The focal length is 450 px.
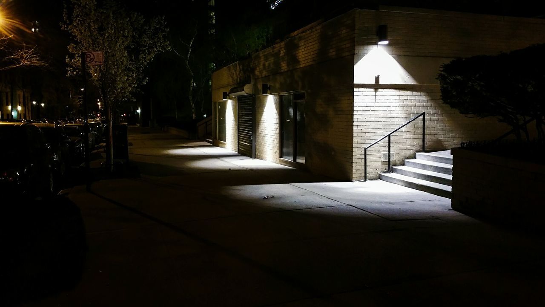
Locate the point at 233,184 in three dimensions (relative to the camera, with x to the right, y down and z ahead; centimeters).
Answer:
(-103, 82, 1190)

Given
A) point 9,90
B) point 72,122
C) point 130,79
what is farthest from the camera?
point 9,90

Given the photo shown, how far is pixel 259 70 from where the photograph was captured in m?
18.4

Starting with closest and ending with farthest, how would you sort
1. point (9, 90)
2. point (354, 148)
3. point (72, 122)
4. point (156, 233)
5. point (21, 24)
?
point (156, 233) → point (354, 148) → point (21, 24) → point (72, 122) → point (9, 90)

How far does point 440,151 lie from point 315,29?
5.07m

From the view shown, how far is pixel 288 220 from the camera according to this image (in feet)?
25.9

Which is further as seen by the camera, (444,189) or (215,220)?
(444,189)

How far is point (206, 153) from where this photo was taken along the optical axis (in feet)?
69.9

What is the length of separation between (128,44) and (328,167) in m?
7.77

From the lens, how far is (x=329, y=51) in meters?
12.6

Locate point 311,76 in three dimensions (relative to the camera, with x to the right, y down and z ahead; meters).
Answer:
(1.21, -2.38, 13.73)

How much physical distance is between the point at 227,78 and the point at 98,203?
14.9 metres

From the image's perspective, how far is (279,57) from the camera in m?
16.2

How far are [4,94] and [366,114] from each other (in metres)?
71.6

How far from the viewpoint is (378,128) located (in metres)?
11.8

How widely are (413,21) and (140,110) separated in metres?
59.8

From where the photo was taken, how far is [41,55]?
2244cm

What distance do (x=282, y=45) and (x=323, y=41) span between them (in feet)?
10.5

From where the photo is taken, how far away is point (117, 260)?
5.92 meters

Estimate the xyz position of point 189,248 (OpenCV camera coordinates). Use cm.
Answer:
(-119, 136, 638)

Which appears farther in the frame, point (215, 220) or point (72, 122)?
point (72, 122)

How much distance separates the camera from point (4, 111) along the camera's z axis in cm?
6769

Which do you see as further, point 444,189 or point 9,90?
point 9,90
